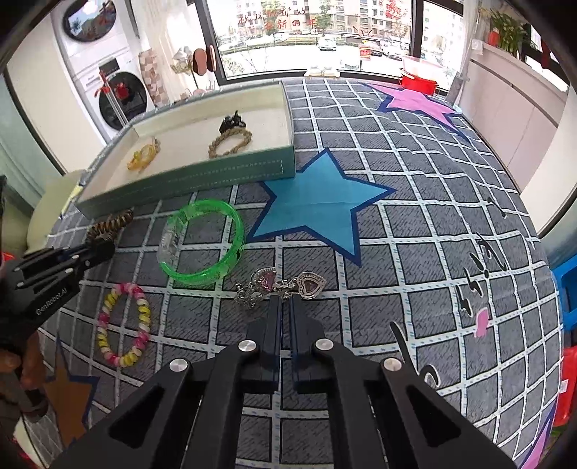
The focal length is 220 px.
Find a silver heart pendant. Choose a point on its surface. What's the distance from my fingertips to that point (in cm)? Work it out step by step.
Where the fingertips would meet: at (284, 307), depth ~ 12.9 cm
Silver heart pendant: at (311, 284), depth ~ 14.5 cm
Forward = object depth - fingertip depth = 14.5 - 12.9 = 1.6 cm
Right of the fingertips ~ 1.8 cm
Down from the fingertips ~ -1.1 cm
Distance = sqrt(forward**2 + right**2 + down**2) = sqrt(1.6**2 + 1.8**2 + (-1.1)**2) = 2.6 cm
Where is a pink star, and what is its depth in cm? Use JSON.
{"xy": [401, 100], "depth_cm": 28.8}
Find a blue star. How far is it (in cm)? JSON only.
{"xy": [321, 201], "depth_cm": 18.1}
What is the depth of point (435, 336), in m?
0.113
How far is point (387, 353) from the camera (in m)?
0.114
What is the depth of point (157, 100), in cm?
134.7
